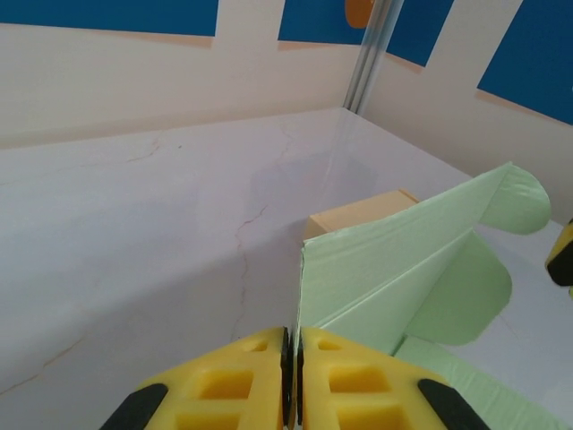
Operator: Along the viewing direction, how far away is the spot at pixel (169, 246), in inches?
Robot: About 12.9 in.
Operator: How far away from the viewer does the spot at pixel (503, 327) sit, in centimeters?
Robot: About 33.7 cm.
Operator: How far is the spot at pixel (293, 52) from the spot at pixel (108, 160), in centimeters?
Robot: About 38.0 cm.
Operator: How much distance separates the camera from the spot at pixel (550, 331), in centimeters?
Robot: About 34.8 cm.
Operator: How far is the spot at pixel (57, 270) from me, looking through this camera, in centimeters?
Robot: About 27.9 cm.
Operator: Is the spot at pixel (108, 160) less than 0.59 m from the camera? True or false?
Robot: True.
